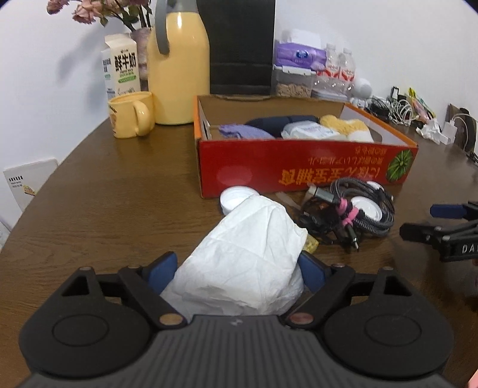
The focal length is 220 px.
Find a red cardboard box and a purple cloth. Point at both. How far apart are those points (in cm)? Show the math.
Red cardboard box: at (271, 164), depth: about 23.0 cm
Purple cloth: at (239, 131), depth: about 28.5 cm
Difference across the image: about 6.2 cm
Depth difference = 28.5 - 23.0 = 5.5 cm
Total distance = sqrt(difference across the image^2 + depth difference^2) = sqrt(6.2^2 + 5.5^2) = 8.3 cm
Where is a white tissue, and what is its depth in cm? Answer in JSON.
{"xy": [243, 270], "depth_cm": 11.8}
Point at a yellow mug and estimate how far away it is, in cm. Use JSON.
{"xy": [131, 111], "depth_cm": 36.3}
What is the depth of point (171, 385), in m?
0.03
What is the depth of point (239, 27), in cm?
44.5
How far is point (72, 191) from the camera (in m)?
0.26
